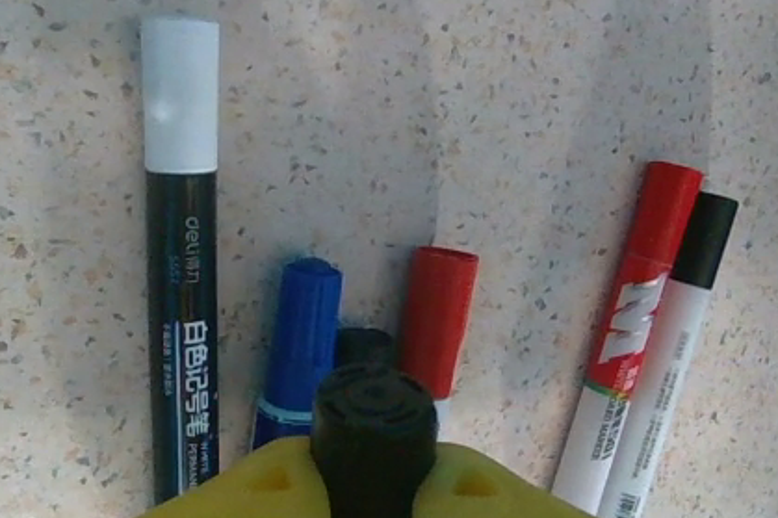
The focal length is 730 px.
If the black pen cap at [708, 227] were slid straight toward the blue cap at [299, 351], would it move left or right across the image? Left
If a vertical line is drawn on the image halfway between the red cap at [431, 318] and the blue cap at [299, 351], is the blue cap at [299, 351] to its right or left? Left
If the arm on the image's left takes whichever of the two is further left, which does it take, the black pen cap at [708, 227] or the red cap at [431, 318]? The red cap
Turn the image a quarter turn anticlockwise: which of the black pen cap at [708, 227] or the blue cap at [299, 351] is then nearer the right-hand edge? The blue cap
